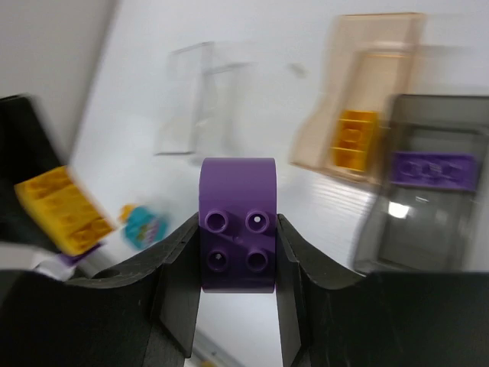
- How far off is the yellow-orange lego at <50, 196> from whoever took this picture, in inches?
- Roughly 8.1 inches.
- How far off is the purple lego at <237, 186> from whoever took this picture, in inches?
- Roughly 4.8 inches.
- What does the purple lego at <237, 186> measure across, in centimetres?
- Roughly 3.1 centimetres.
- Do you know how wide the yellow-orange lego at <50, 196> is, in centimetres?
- Roughly 3.8 centimetres.
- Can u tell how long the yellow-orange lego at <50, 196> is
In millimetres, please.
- Roughly 63 millimetres.
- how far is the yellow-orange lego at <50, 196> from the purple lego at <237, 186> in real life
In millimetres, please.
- Roughly 160 millimetres.
